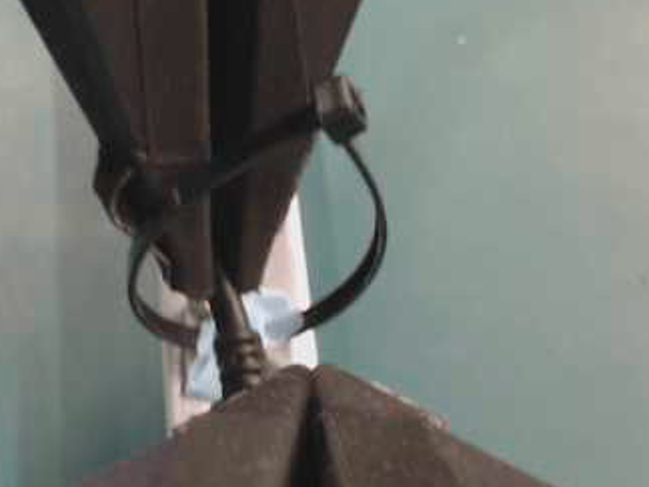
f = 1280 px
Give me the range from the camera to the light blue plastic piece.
Its depth is about 23.7 centimeters.
